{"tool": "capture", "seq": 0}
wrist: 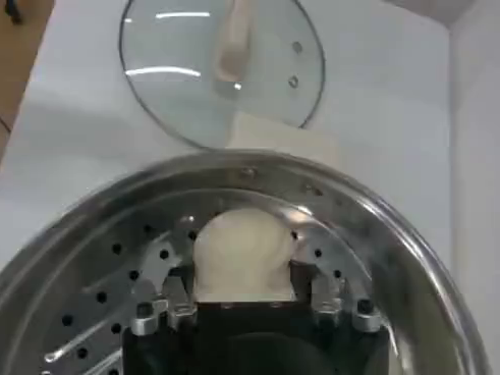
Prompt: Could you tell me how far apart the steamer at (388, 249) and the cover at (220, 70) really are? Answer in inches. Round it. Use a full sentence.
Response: Measured point to point, the steamer at (388, 249) and the cover at (220, 70) are 12 inches apart.

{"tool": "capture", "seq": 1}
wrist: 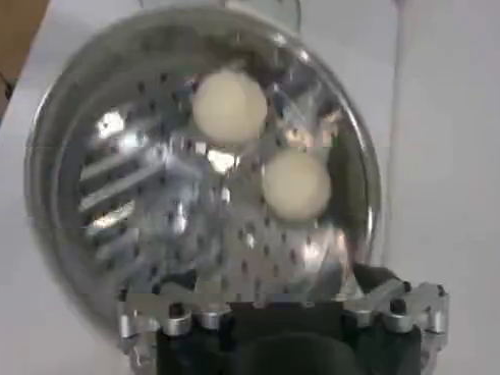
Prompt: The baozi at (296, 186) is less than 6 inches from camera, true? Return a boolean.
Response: False

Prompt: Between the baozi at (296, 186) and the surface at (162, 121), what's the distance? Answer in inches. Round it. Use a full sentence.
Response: Measured in 3D, the distance from the baozi at (296, 186) to the surface at (162, 121) is 6 inches.

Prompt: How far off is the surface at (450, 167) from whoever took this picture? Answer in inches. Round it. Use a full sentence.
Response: Measured from the camera, the surface at (450, 167) is 20 inches away.

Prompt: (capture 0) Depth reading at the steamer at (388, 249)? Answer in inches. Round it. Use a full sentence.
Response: Along the camera's viewing axis, the steamer at (388, 249) is 9 inches out.

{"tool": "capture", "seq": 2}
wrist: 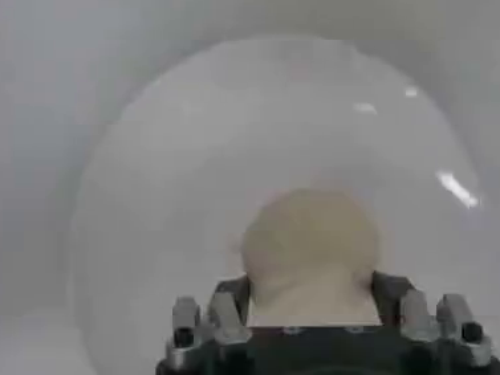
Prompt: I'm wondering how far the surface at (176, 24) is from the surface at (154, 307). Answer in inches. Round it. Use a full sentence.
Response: As the crow flies, the surface at (154, 307) to the surface at (176, 24) is 8 inches.

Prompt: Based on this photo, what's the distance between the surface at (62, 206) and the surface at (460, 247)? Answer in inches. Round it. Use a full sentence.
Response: From the surface at (62, 206) to the surface at (460, 247) it is 12 inches.

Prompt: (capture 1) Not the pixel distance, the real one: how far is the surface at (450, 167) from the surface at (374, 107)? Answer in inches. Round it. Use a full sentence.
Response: Taking depth into account, the surface at (450, 167) and the surface at (374, 107) are 8 inches apart.

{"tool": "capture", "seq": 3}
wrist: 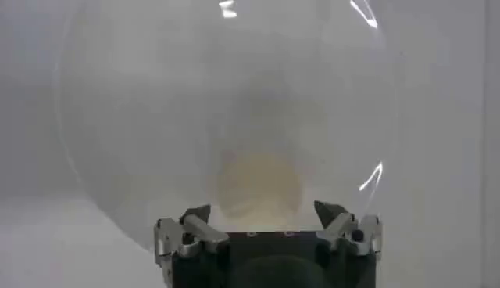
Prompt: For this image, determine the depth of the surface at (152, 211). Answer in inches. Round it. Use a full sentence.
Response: From the look of it, the surface at (152, 211) is 9 inches from the camera.

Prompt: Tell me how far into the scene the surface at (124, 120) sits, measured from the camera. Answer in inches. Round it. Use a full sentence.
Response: The z-distance from the camera to the surface at (124, 120) is 8 inches.

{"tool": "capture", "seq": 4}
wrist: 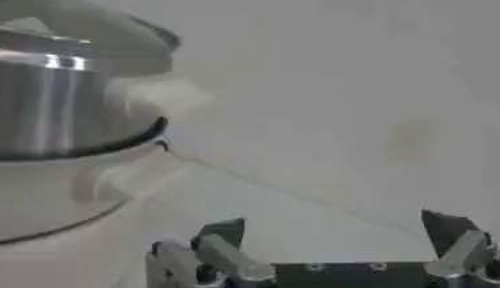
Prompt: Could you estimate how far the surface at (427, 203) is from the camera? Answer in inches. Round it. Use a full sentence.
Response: The distance from the camera to the surface at (427, 203) comes out to 25 inches.

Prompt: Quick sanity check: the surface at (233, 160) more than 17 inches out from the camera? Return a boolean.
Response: True

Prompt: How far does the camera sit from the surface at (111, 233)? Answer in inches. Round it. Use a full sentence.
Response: The camera sees the surface at (111, 233) at a depth of 14 inches.

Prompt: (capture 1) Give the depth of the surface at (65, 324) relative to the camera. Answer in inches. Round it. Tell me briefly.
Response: The surface at (65, 324) is at a depth of 16 inches.

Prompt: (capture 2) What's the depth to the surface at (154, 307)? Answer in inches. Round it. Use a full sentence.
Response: From the lens, the surface at (154, 307) is about 12 inches away.

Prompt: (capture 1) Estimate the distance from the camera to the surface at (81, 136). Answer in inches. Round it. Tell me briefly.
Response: The depth of the surface at (81, 136) is 12 inches.

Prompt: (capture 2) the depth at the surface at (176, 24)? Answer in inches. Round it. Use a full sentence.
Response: The distance between the lens and the surface at (176, 24) is 13 inches.

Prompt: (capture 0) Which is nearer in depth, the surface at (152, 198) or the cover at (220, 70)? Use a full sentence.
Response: Of the two, the surface at (152, 198) and the cover at (220, 70), the one nearest the camera is the surface at (152, 198).

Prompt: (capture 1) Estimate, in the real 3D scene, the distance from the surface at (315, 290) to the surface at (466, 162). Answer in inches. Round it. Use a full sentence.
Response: The 3D distance between the surface at (315, 290) and the surface at (466, 162) comes to 13 inches.

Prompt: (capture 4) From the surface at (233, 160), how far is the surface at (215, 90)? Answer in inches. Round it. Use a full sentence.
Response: The 3D distance between the surface at (233, 160) and the surface at (215, 90) comes to 4 inches.

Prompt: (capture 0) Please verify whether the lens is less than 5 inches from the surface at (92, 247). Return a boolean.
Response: False

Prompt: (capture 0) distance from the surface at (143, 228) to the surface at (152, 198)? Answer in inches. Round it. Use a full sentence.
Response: The segment joining the surface at (143, 228) and the surface at (152, 198) has a length of 1 inch.

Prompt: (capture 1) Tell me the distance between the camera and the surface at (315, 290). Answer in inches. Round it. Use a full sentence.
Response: The surface at (315, 290) has a depth from the camera of 13 inches.

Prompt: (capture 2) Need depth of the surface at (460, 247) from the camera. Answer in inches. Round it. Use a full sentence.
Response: From the look of it, the surface at (460, 247) is 14 inches from the camera.

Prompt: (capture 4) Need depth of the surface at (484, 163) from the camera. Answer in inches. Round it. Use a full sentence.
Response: From the lens, the surface at (484, 163) is about 23 inches away.

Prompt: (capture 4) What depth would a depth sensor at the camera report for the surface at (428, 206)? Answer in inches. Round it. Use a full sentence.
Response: The estimated depth of the surface at (428, 206) from the camera is 25 inches.

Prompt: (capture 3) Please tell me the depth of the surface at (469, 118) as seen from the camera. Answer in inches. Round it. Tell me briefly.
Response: The depth at the surface at (469, 118) is 13 inches.

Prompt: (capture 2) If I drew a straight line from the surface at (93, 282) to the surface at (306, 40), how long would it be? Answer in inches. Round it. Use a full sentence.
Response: The surface at (93, 282) and the surface at (306, 40) are 9 inches apart.

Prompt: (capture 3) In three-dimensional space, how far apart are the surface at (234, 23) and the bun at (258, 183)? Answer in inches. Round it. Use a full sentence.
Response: The estimated distance from the bun at (258, 183) to the surface at (234, 23) is 6 inches.

